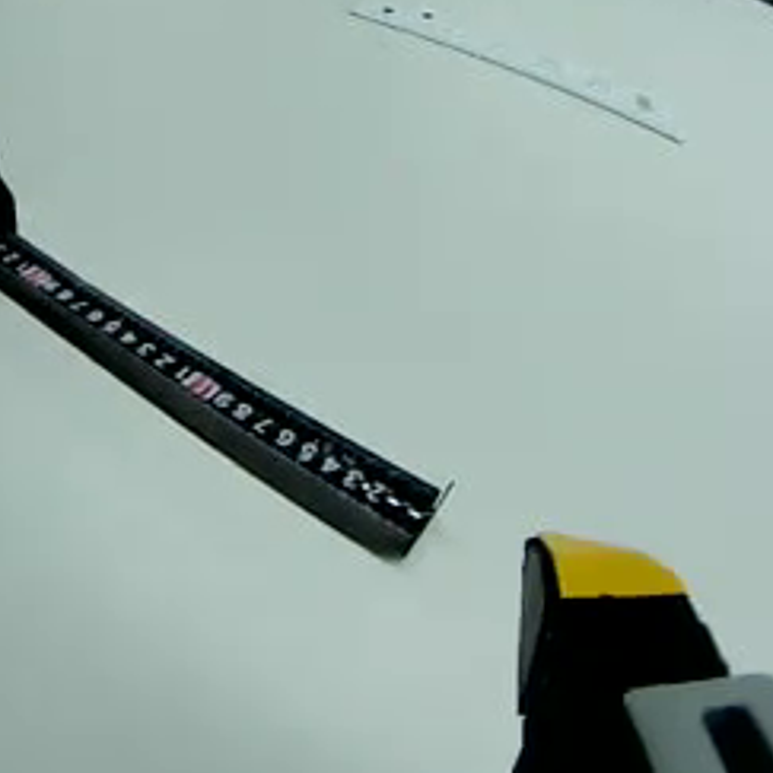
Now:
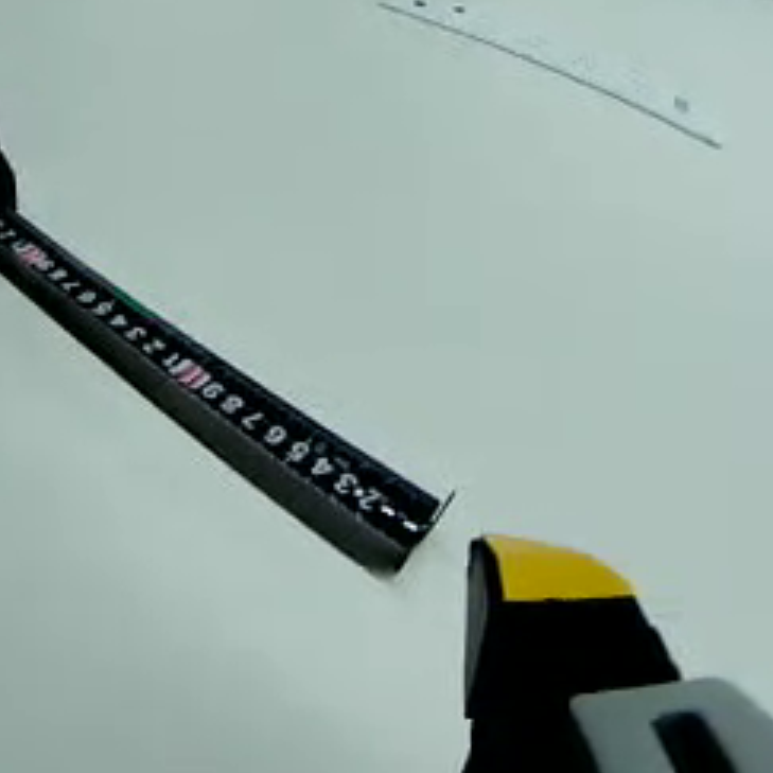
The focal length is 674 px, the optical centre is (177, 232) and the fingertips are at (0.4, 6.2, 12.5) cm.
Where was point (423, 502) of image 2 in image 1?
[425, 491]
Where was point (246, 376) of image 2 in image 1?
[254, 386]
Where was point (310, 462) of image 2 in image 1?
[319, 461]
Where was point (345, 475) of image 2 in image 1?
[352, 471]
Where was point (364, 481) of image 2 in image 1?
[369, 476]
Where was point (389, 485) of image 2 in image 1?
[393, 478]
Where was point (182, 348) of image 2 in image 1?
[192, 361]
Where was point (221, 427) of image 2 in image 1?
[234, 433]
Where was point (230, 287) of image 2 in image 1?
[224, 296]
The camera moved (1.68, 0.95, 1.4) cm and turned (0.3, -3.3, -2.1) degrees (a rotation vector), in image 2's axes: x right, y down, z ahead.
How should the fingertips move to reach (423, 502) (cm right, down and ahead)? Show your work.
Match in image 1: (425, 491)
Lens distortion: significant, but it mostly cancels in the depth
Corrected for the turn = (425, 491) rotated by (-0.3, 3.3, 2.1) degrees = (461, 511)
Parallax in x = 461 - 423 = 38 px
Pixels from centre = 461 - 177 = 284 px
Depth = (focal length * move right - pixels from centre * move ahead) / parallax = (674 * 1.68 - 284 * 1.4) / 38 = (1132.32 - 397.6) / 38 = 734.72 / 38 = 19.3 cm
Right of the camera ~ 7.9 cm
Down from the camera ~ 8.6 cm
Offset = (right, down, depth) - fingertips = (7.9, 8.6, 19.3) - (0.4, 6.2, 12.5) = (7.5, 2.4, 6.8) cm
Would closing now pinch that exact spot? no
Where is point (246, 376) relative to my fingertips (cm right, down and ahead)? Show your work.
Match in image 1: (254, 386)
Lens distortion: small
Corrected for the turn = (254, 386) rotated by (-0.3, 3.3, 2.1) degrees = (288, 394)
Parallax in x = 288 - 246 = 42 px
Pixels from centre = 288 - 177 = 111 px
Depth = (focal length * move right - pixels from centre * move ahead) / parallax = (674 * 1.68 - 111 * 1.4) / 42 = (1132.32 - 155.4) / 42 = 976.92 / 42 = 23.3 cm
Right of the camera = (x - centre x) * depth / focal length = (246 - 177) * 23.3 / 674 = 2.4 cm
Down from the camera = (y - centre y) * depth / focal length = (376 - 232) * 23.3 / 674 = 5.0 cm
Offset = (right, down, depth) - fingertips = (2.4, 5.0, 23.3) - (0.4, 6.2, 12.5) = (2.0, -1.2, 10.8) cm
Would closing now pinch that exact spot? no
